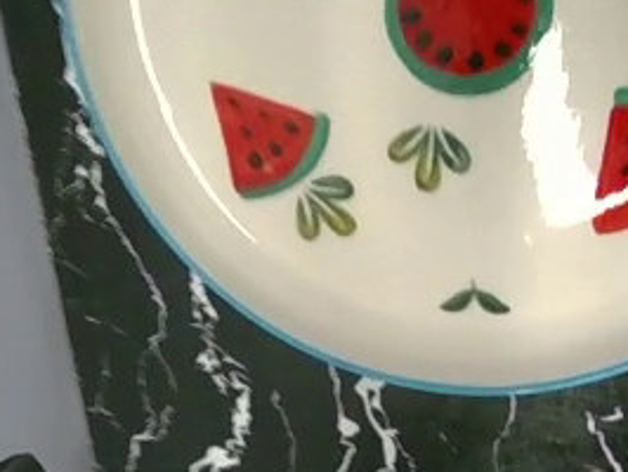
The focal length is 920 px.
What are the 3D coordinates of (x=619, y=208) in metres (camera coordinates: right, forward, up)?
(0.077, 0.235, 0.006)

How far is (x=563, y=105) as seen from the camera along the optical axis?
0.232m

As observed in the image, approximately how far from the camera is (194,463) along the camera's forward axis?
0.337 metres

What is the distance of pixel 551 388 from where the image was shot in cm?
24.5

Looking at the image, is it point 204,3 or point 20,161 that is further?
point 20,161

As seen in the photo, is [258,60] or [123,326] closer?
[258,60]

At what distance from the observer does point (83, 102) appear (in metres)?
0.296

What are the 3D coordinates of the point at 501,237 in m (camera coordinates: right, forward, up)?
(0.050, 0.249, -0.001)

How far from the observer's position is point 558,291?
0.813 ft

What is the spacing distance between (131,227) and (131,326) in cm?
3.8

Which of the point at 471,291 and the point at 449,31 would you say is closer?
the point at 449,31

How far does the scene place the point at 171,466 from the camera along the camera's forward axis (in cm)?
34.3

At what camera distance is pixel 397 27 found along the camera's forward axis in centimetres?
24.1

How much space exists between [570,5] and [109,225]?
16.3 cm

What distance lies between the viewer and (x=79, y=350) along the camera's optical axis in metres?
0.339

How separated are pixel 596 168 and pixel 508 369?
2.34 inches

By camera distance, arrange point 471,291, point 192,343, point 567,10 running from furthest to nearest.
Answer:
point 192,343
point 471,291
point 567,10

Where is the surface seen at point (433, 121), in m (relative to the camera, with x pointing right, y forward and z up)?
(0.031, 0.246, 0.029)

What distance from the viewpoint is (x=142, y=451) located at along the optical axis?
34.6cm

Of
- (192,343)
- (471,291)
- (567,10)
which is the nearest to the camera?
(567,10)

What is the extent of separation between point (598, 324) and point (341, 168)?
0.268ft

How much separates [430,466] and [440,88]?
126 mm

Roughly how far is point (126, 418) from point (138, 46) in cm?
14.5
